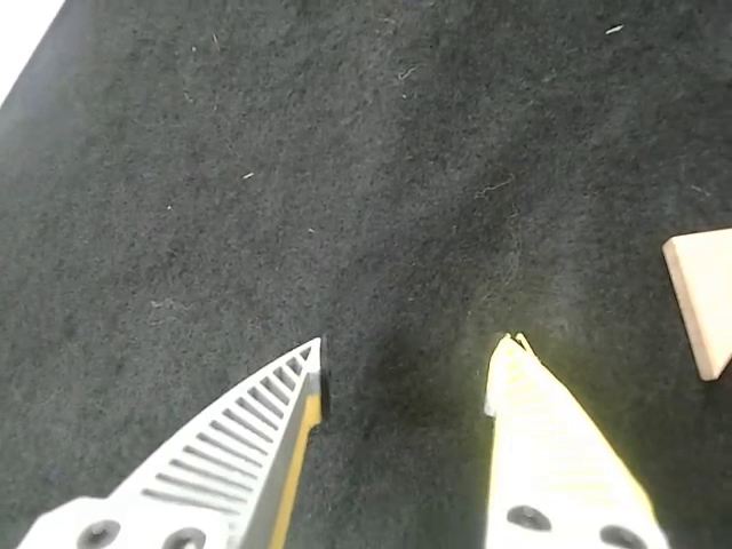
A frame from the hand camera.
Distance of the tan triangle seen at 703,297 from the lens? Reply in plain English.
12 cm, roughly.
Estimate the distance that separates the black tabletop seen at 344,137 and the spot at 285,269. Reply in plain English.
Close to 4 cm.
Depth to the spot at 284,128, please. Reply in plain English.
Somewhere near 16 cm.
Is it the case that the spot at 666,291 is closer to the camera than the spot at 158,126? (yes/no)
yes
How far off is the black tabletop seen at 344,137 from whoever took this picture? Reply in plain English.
It's 15 cm away.
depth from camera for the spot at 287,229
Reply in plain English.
15 cm, roughly.
